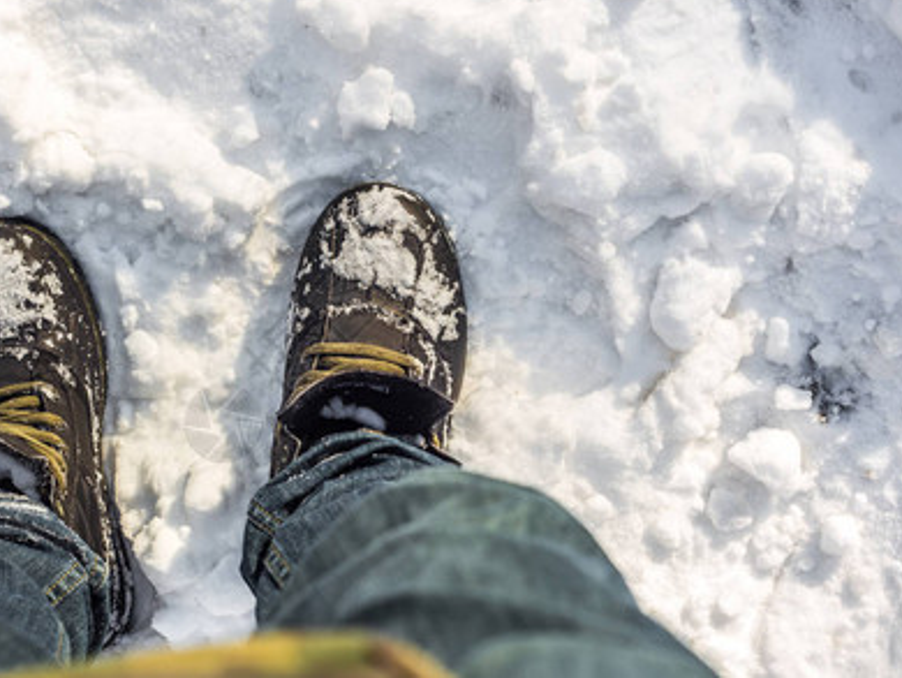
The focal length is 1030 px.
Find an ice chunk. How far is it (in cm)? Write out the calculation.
Pixel: (690, 301)
Edge pixels: (662, 341), (715, 267)
Apparent size = √((715 - 662)² + (341 - 267)²) = 91 px
Real size ≈ 5.7 cm
Distance = focal length × real size / apparent size = 1030 × 5.7 / 91 = 64.5 cm
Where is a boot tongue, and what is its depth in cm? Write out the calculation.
Pixel: (366, 385)
Edge pixels: (278, 415), (424, 382)
Apparent size = √((424 - 278)² + (415 - 382)²) = 150 px
Real size ≈ 9.1 cm
Distance = focal length × real size / apparent size = 1030 × 9.1 / 150 = 62.5 cm
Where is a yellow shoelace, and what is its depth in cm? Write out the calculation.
Pixel: (355, 362)
Edge pixels: (299, 378), (417, 359)
Apparent size = √((417 - 299)² + (378 - 359)²) = 120 px
Real size ≈ 7.8 cm
Distance = focal length × real size / apparent size = 1030 × 7.8 / 120 = 67.0 cm
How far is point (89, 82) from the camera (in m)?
0.643
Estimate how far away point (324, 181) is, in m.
0.667
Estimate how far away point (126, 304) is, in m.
0.671
